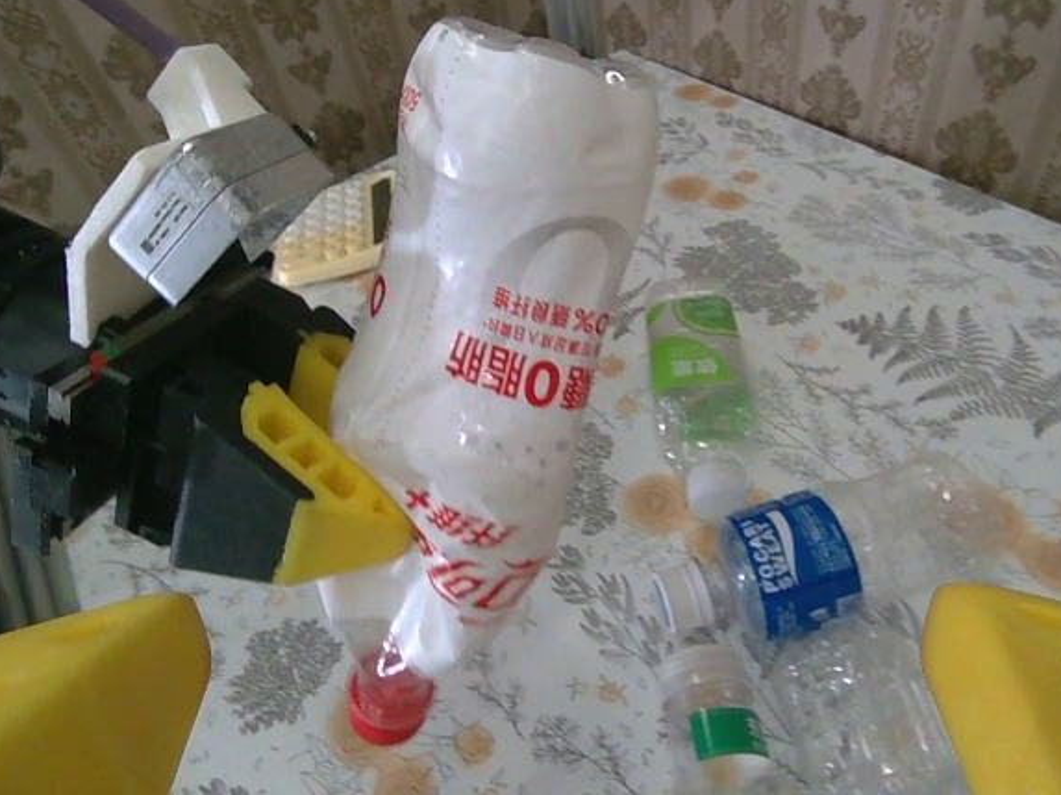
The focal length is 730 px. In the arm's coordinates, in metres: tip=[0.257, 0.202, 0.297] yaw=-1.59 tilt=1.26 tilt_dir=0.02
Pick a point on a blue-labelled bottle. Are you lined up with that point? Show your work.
Blue-labelled bottle: pixel (793, 564)
Going straight down, the gripper lands: below the image
Error right in the image ≈ 0.078 m
Error up in the image ≈ 0.126 m
Image right, in the arm's axes = (cos(yaw), sin(yaw)) = (cos(-1.59), sin(-1.59)) = (-0.019, -1.000)
Image up, in the arm's axes = (-sin(yaw), cos(yaw)) = (1.000, -0.019)
Move = error right × image right + error up × image up = 0.078 × (-0.019, -1.000) + 0.126 × (1.000, -0.019) = (0.125, -0.080) m
Goal = tip + move = (0.257, 0.202) + (0.125, -0.080) = (0.382, 0.122) m
Distance to move = √(0.125² + (-0.080)²) = 0.148 m
Lined up (within 0.02 m)? 0.148 ≥ 0.02, so no
